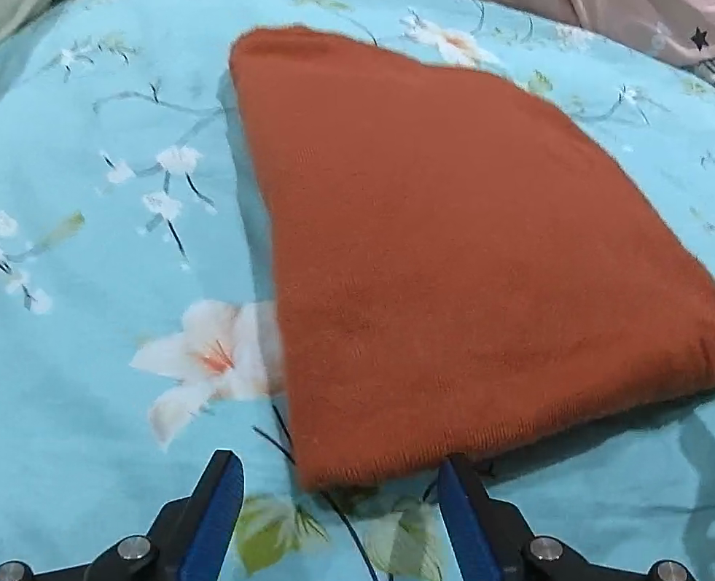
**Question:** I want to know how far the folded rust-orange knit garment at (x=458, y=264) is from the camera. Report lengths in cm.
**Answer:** roughly 16.4 cm

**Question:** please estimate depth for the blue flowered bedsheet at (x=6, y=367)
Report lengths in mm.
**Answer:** roughly 134 mm

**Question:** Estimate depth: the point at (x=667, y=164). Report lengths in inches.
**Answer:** roughly 13.7 in

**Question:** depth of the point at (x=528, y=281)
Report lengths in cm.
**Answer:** roughly 16.6 cm

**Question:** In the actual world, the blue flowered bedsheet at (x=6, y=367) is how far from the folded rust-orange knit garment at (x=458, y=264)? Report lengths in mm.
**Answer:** roughly 179 mm

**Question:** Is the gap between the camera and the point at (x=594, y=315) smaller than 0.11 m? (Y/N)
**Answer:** N

